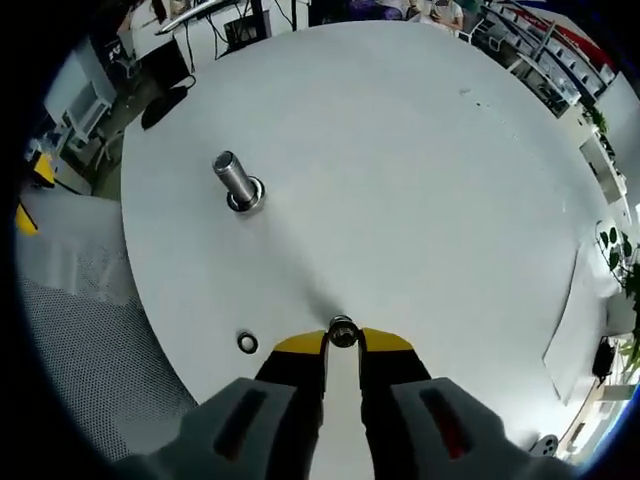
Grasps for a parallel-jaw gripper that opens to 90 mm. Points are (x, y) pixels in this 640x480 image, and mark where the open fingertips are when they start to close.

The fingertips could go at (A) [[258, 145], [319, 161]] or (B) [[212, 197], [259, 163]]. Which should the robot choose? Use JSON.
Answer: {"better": "B", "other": "misses"}

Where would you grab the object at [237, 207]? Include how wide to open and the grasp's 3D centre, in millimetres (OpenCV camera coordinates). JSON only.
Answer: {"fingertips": [[217, 198], [258, 168]], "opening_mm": 42, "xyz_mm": [-79, -44, 154]}

